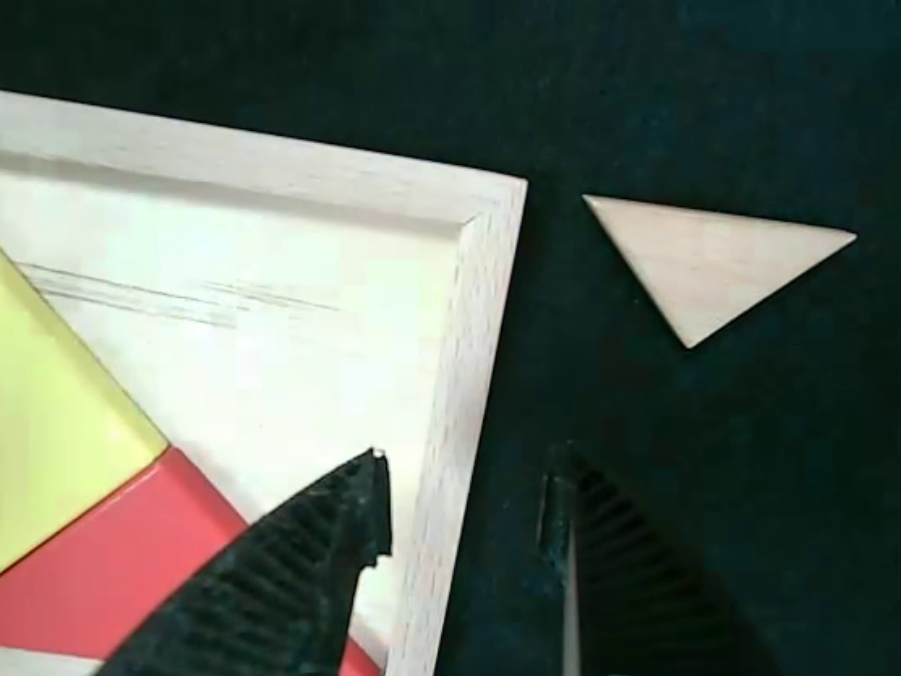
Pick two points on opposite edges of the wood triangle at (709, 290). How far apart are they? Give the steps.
Real span ≈ 2.3 cm
Edges: (702, 341), (720, 213)
Apparent span = √((720 - 702)² + (341 - 213)²) = 129 px
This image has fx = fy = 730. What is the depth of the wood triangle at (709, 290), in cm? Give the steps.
Depth = focal length × real span / apparent span = 730 × 2.3 / 129 = 13.0 cm
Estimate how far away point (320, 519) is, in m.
0.110
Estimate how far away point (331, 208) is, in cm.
13.5
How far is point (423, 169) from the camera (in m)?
0.130
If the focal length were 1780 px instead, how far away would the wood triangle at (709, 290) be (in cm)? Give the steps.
Depth = focal length × real span / apparent span = 1780 × 2.3 / 129 = 31.7 cm
